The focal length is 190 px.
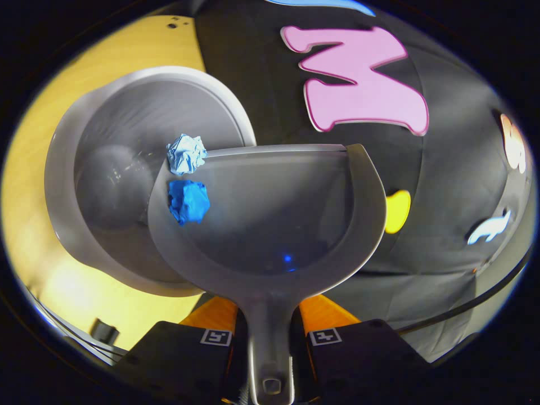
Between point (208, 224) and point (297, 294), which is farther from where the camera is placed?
point (208, 224)

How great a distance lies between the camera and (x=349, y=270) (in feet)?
0.372

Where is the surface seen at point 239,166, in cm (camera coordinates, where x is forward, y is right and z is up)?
(17.0, -3.0, 4.0)

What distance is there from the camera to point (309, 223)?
0.156 m

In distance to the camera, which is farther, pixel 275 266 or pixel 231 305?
pixel 275 266

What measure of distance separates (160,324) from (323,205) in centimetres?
16.1

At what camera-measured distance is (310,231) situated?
0.505 feet

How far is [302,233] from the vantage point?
15.4 centimetres

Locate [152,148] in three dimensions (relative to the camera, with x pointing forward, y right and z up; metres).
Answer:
(0.196, -0.158, 0.084)

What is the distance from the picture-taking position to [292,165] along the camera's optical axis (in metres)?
0.168

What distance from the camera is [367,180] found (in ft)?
0.493

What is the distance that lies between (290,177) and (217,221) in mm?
82

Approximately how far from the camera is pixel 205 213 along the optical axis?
160mm

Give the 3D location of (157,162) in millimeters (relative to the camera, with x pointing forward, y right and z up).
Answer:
(206, -154, 64)

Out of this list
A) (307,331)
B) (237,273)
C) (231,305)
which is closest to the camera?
(307,331)

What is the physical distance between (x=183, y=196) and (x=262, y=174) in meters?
0.076

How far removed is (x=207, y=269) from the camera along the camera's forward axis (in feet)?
0.432

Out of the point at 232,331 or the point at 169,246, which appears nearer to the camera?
the point at 232,331

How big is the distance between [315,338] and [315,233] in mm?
105

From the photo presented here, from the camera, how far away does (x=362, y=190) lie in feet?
0.504

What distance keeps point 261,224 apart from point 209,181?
69mm

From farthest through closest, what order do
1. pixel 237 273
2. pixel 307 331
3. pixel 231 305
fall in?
pixel 237 273, pixel 231 305, pixel 307 331

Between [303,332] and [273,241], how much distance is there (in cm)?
9.3
